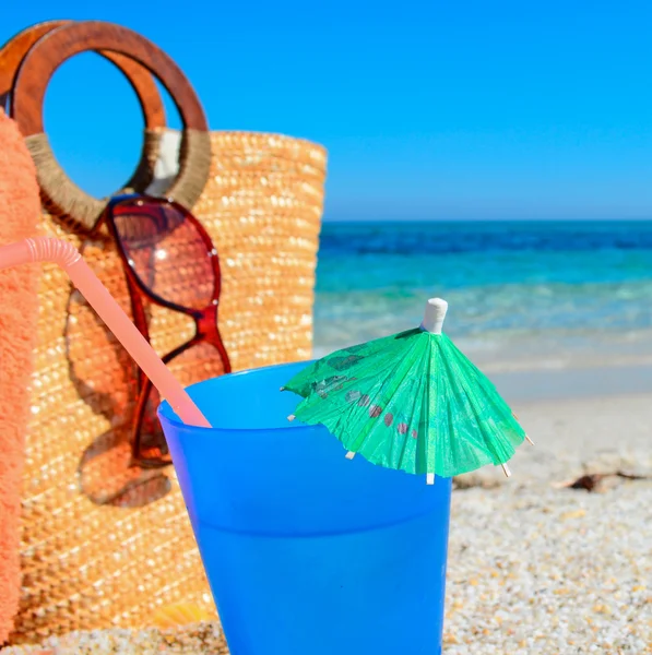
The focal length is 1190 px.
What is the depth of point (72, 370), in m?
0.554
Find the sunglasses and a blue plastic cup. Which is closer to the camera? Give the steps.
Sunglasses: at (169, 285), depth ≈ 58.2 cm
Blue plastic cup: at (307, 528), depth ≈ 42.4 cm
Depths: 42.4 < 58.2
Closer: blue plastic cup
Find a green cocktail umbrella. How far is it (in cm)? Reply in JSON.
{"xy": [411, 403], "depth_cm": 41.5}
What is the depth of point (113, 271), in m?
0.566
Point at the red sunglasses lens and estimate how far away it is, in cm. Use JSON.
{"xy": [166, 251], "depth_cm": 58.1}
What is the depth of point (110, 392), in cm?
56.8
